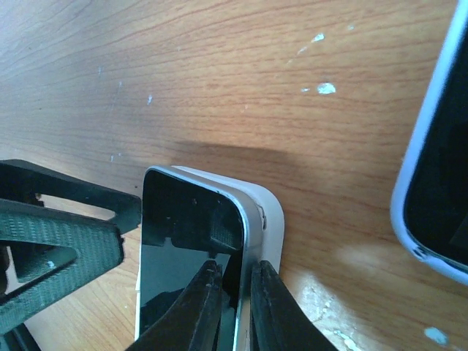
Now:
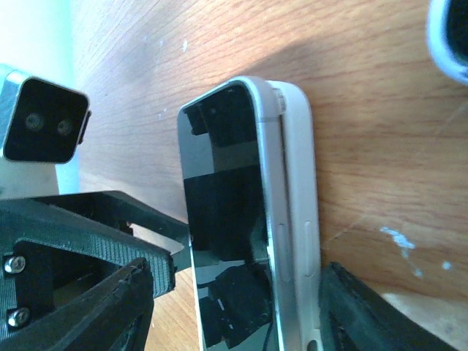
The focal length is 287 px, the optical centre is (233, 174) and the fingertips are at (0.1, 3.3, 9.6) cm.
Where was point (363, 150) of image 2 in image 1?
[325, 262]
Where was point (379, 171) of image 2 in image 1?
[337, 284]
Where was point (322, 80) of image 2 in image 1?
[293, 191]
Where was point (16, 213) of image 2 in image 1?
out of view
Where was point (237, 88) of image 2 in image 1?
[227, 205]
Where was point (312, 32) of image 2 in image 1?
[287, 144]
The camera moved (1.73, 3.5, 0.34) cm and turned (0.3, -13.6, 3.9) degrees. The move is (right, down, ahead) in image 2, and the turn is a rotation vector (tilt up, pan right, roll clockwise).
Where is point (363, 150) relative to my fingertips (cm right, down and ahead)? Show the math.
In image 1: (325, 262)
Lens distortion: small
With the camera's turn undone = (325, 262) rotated by (-0.3, 13.6, -3.9) degrees = (415, 264)
Shift in y = 264 - 150 = 114 px
Pixels from centre = 264 - 174 = 90 px
Depth = (focal length * move down - pixels from centre * move ahead) / shift = (287 * 3.5 - 90 * 0.34) / 114 = (1004.5 - 30.6) / 114 = 973.9 / 114 = 8.5 cm
Right of the camera = (x - centre x) * depth / focal length = (363 - 233) * 8.5 / 287 = 3.9 cm
Down from the camera = (y - centre y) * depth / focal length = (150 - 174) * 8.5 / 287 = -0.7 cm
From the fingertips = (right, down, depth) - fingertips = (3.9, -0.7, 8.5) - (0.1, 3.3, 9.6) = (3.8, -4.0, -1.1) cm
Would closing now pinch that exact spot? no
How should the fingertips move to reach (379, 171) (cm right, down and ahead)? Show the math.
In image 1: (337, 284)
Lens distortion: small
With the camera's turn undone = (337, 284) rotated by (-0.3, 13.6, -3.9) degrees = (432, 290)
Shift in y = 290 - 171 = 119 px
Pixels from centre = 290 - 174 = 116 px
Depth = (focal length * move down - pixels from centre * move ahead) / shift = (287 * 3.5 - 116 * 0.34) / 119 = (1004.5 - 39.44) / 119 = 965.06 / 119 = 8.1 cm
Right of the camera = (x - centre x) * depth / focal length = (379 - 233) * 8.1 / 287 = 4.1 cm
Down from the camera = (y - centre y) * depth / focal length = (171 - 174) * 8.1 / 287 = -0.1 cm
From the fingertips = (right, down, depth) - fingertips = (4.1, -0.1, 8.1) - (0.1, 3.3, 9.6) = (4.0, -3.4, -1.5) cm
Would closing now pinch that exact spot? no
